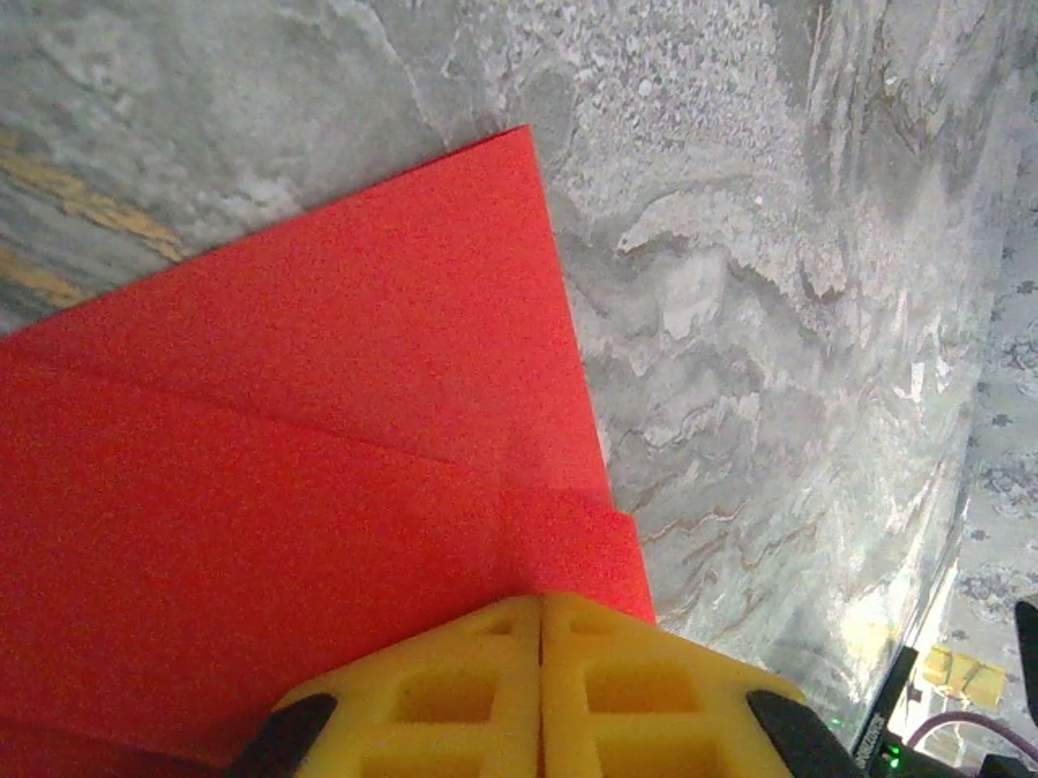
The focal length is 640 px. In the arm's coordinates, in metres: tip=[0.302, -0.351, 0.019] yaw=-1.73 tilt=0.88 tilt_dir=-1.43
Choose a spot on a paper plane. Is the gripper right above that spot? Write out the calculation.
Paper plane: at (326, 440)
Going straight down, the gripper lands at: (513, 617)
Offset right in the image ≈ -0.029 m
Offset up in the image ≈ 0.035 m
Image right, in the arm's axes = (cos(yaw), sin(yaw)) = (cos(-1.73), sin(-1.73)) = (-0.159, -0.987)
Image up, in the arm's axes = (-sin(yaw), cos(yaw)) = (0.987, -0.159)
Move = offset right * image right + offset up * image up = -0.029 * (-0.159, -0.987) + 0.035 * (0.987, -0.159) = (0.039, 0.023) m
Target = tip + move = (0.302, -0.351) + (0.039, 0.023) = (0.341, -0.328) m
Distance to move = sqrt(0.039^2 + 0.023^2) = 0.045 m
Lined up (within 0.02 m)? 0.045 >= 0.02, so no
